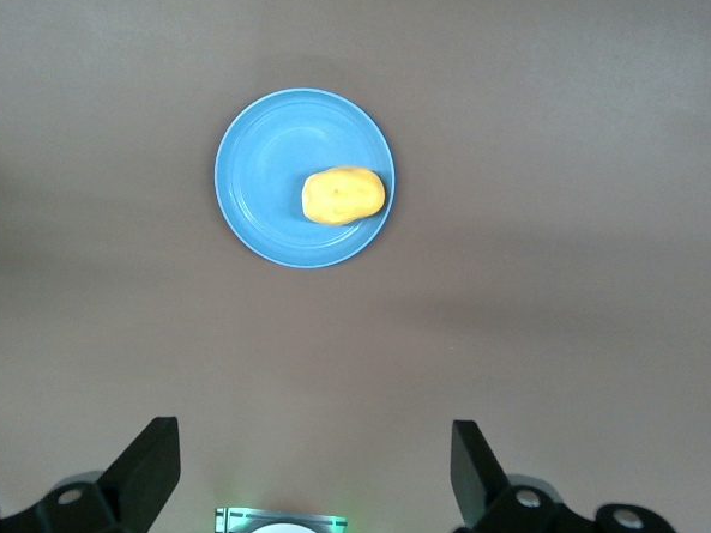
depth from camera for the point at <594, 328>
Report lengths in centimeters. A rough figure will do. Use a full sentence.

The distance from the camera to the point at <594, 328> is 61 cm.

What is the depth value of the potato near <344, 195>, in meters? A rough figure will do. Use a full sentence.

The potato near <344, 195> has a depth from the camera of 0.49 m.

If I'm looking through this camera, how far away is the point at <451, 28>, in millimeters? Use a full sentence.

The point at <451, 28> lies at roughly 492 mm from the camera.

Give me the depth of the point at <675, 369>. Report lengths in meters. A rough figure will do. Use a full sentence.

From the viewpoint of this photo, the point at <675, 369> is 0.63 m away.

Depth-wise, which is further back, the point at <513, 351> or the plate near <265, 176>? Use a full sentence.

Of the pair the point at <513, 351> and the plate near <265, 176>, the one farther out is the point at <513, 351>.

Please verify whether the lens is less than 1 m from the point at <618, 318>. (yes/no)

Yes

